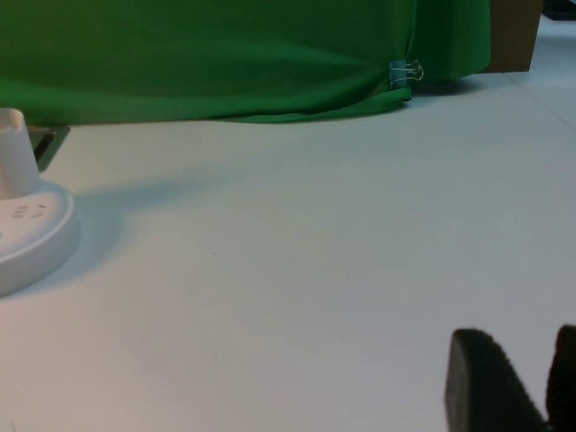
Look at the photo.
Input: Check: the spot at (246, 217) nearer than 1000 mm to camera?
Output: Yes.
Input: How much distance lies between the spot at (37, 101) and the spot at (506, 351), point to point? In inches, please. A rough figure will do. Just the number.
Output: 21
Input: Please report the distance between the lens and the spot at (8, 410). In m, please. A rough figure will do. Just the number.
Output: 0.31
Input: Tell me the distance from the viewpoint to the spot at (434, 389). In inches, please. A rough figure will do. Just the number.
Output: 12
